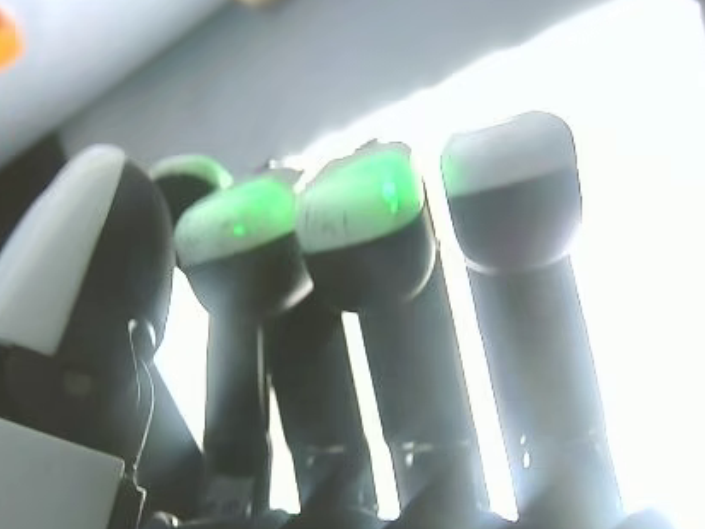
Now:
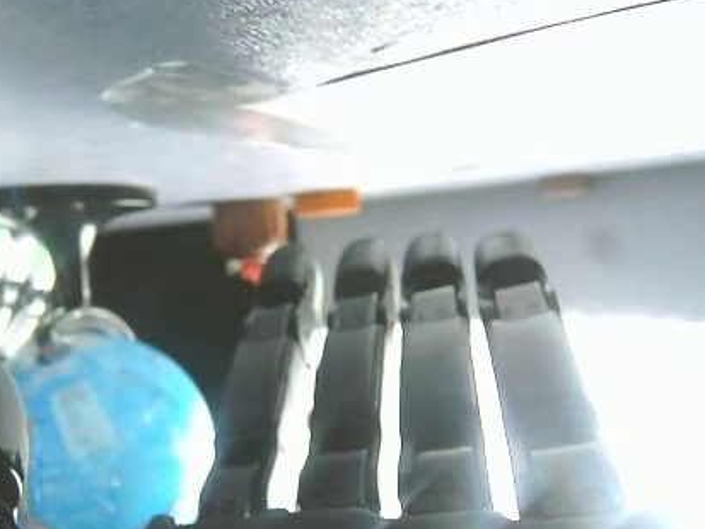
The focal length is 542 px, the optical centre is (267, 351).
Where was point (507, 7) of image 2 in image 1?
out of view
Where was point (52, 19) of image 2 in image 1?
out of view
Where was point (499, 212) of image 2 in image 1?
[225, 45]
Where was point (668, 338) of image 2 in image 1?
[427, 111]
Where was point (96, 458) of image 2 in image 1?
out of view
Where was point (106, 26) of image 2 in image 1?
out of view
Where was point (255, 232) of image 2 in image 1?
out of view
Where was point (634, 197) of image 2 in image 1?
out of view
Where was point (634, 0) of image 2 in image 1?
out of view
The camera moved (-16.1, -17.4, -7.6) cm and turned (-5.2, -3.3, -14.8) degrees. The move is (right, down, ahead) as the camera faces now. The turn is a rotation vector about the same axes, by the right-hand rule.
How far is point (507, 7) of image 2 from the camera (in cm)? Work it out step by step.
In image 1: out of view, so can't triangulate
Depth: about 8.6 cm
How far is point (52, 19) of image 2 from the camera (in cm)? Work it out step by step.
In image 1: out of view, so can't triangulate
Depth: about 7.8 cm
